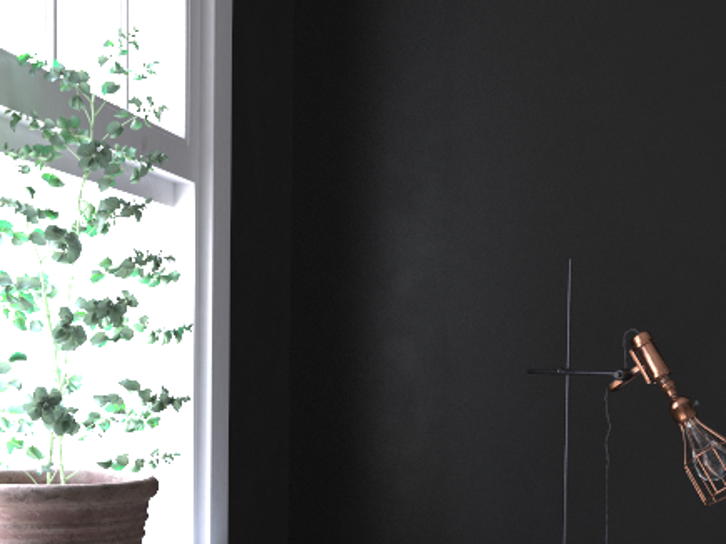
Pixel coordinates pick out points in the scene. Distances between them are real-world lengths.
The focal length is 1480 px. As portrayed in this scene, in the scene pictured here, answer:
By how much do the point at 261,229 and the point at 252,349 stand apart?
0.41 metres

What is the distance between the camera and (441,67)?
17.6ft

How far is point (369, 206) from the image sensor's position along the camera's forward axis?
5386mm

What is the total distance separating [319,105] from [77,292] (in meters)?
1.74

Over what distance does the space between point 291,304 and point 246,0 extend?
3.80 feet

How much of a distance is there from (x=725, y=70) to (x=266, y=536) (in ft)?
7.46

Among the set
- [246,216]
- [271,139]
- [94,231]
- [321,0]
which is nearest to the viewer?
[94,231]

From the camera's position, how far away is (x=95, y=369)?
3.91 metres

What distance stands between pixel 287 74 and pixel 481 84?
2.26 feet

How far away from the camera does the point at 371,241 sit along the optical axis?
5.38 m

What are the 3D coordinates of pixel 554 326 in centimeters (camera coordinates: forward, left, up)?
(525, -68, -19)

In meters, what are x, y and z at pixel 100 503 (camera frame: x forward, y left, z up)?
(2.54, 0.45, -0.40)

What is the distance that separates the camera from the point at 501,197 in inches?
209

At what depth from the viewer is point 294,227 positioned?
5.43m

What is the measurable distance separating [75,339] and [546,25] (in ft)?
10.4

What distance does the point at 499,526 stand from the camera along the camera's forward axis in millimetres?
5247

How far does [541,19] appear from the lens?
532 cm

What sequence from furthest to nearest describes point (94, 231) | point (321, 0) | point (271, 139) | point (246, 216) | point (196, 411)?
1. point (321, 0)
2. point (271, 139)
3. point (246, 216)
4. point (196, 411)
5. point (94, 231)

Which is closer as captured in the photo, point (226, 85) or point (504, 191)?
point (226, 85)

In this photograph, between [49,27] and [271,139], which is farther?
[271,139]

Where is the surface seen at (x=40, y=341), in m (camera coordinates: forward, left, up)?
(3.94, 0.84, -0.18)

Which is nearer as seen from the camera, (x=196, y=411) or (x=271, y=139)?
(x=196, y=411)

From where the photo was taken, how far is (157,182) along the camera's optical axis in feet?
12.0
